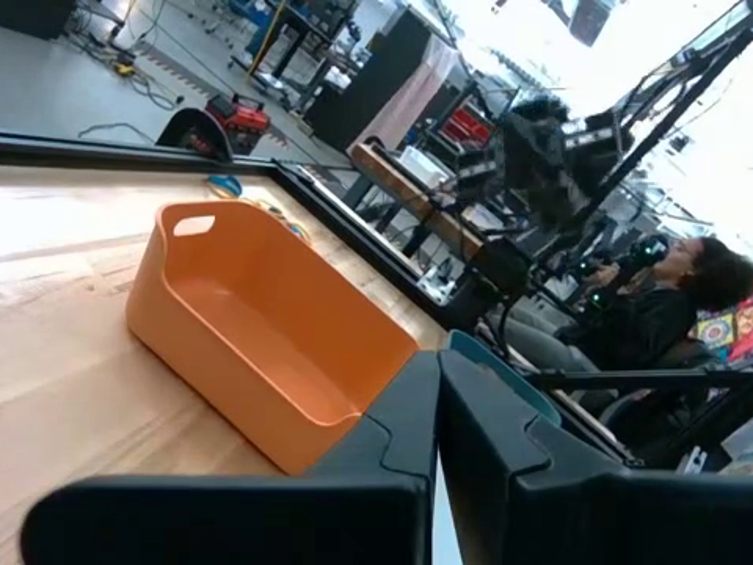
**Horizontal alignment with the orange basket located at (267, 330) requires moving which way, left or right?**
left

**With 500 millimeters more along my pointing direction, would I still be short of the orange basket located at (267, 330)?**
No.

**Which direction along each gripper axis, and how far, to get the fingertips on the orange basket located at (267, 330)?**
Left 119 millimeters, down 127 millimeters, forward 297 millimeters.

